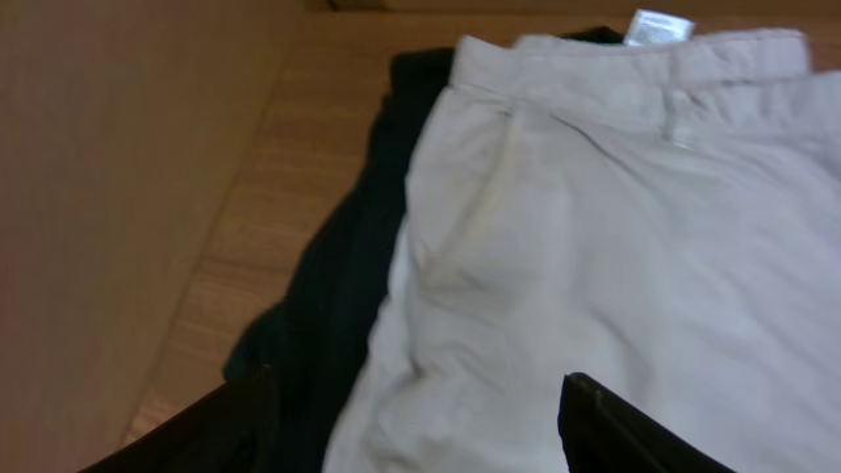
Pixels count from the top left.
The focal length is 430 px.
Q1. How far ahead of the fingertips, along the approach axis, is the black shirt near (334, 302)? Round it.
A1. It's 16 centimeters.

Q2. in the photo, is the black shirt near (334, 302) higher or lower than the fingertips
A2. The black shirt near (334, 302) is higher in the photo.

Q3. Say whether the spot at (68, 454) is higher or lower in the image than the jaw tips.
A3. The spot at (68, 454) is lower in the image.

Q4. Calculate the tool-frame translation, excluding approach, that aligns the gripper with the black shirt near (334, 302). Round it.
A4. You'd move 6 centimeters to the left and 9 centimeters down.

